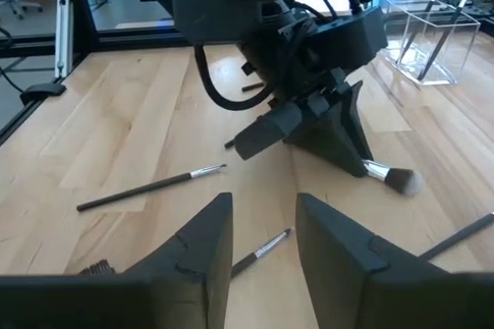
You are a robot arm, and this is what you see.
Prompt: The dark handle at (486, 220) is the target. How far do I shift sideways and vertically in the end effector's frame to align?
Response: right: 18.6cm; down: 8.6cm

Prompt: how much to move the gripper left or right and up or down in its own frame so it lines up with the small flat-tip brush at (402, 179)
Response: right: 13.5cm; down: 6.9cm

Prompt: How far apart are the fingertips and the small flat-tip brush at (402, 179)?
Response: 22.5cm

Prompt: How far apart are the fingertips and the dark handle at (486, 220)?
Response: 24.1cm

